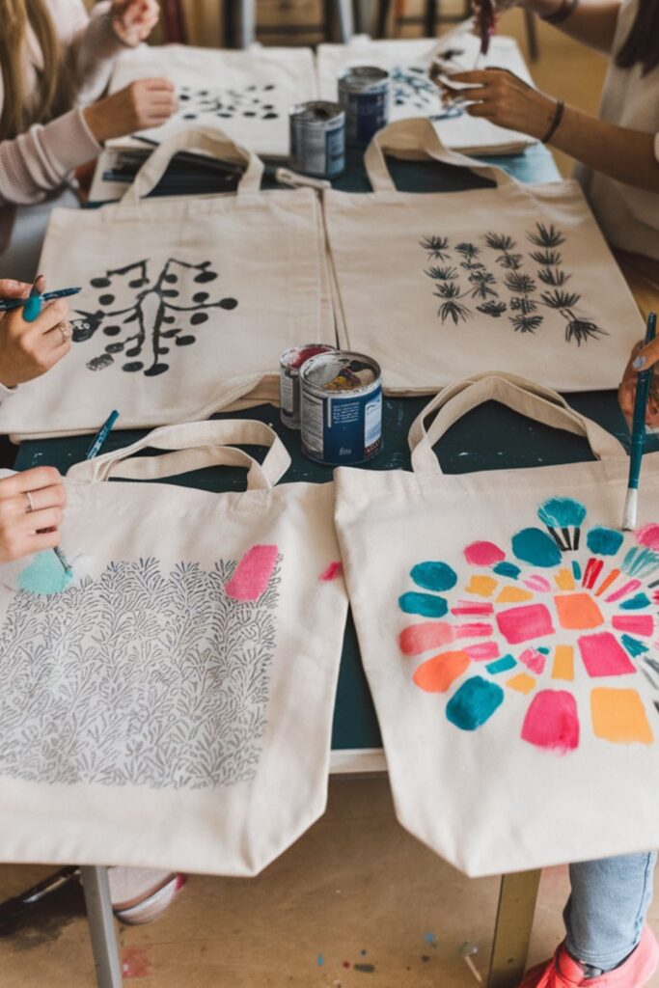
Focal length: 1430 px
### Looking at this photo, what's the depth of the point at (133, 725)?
1.22 m

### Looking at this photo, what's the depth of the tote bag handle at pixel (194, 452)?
1.44 m

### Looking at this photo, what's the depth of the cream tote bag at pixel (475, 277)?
1.72 m

